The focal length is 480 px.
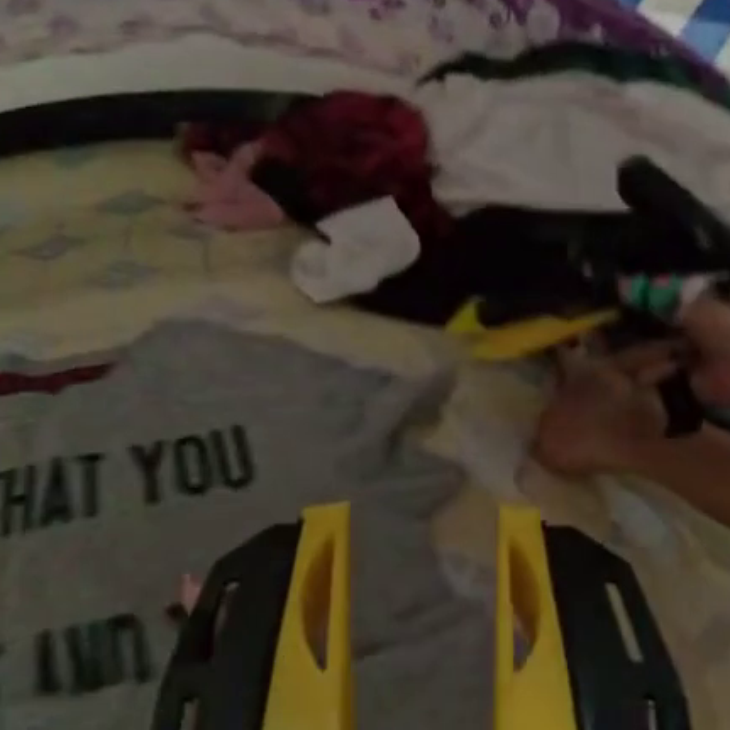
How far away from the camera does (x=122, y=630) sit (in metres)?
0.238

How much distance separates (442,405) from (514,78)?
0.600 m

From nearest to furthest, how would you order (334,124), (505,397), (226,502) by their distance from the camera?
1. (226,502)
2. (505,397)
3. (334,124)

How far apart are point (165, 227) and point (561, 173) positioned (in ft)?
1.794

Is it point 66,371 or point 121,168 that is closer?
point 66,371

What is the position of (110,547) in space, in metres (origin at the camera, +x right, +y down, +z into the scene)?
(-0.173, 0.109, 0.280)

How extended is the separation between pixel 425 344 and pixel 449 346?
29 millimetres

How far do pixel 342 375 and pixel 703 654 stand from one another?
0.408 metres

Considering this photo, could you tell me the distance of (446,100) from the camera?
75.5 centimetres

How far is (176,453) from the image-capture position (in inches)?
13.83

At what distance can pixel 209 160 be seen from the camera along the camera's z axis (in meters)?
0.796

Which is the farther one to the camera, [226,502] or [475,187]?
[475,187]

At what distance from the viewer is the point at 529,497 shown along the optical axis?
0.378 meters

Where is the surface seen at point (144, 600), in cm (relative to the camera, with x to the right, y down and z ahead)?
(-14.2, 13.4, 25.6)

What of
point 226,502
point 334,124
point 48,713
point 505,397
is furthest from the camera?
point 334,124

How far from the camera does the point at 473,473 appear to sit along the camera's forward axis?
0.393 metres

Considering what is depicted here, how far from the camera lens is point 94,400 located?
0.383 metres

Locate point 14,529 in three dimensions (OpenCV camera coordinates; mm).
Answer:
(-252, 94, 278)

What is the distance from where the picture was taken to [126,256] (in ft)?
2.010

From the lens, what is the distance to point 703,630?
28.1cm

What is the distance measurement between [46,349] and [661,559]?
61.8 centimetres

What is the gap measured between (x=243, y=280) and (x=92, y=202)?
35.5 cm
